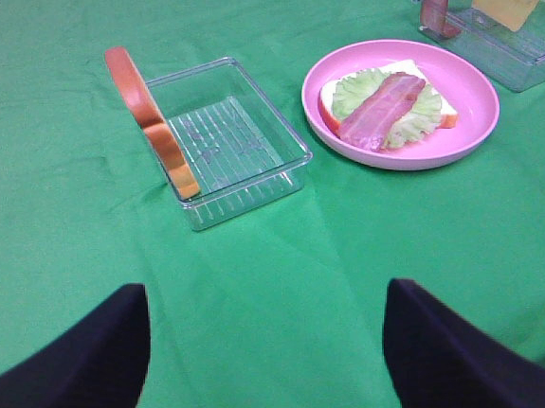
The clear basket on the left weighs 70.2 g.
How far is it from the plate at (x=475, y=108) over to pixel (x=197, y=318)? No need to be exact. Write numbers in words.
Thirty-eight centimetres.
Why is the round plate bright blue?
It isn't blue; the plate is pink.
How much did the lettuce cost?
I can't tell what the lettuce cost from a photo.
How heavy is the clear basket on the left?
70.2 g
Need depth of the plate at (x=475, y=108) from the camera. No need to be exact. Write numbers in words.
Fifty-three centimetres.
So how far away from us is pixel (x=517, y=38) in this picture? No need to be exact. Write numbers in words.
Sixty-three centimetres.
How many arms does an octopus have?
An octopus has eight arms.
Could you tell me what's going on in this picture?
A pink plate with bread, lettuce and a bacon-like strip sits on a green surface, near a clear basket with a brown piece leaning in it and another container at the top right.
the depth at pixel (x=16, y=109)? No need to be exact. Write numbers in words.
Fifty-seven centimetres.
